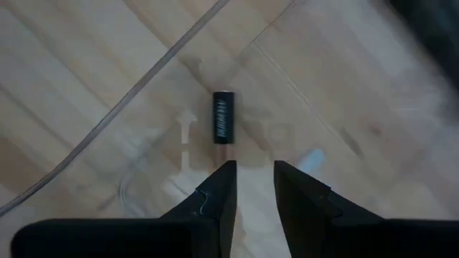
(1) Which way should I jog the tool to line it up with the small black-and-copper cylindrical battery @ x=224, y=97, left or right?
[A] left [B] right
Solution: [A] left
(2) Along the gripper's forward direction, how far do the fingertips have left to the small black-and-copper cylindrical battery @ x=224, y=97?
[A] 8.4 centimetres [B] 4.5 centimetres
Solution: [B] 4.5 centimetres
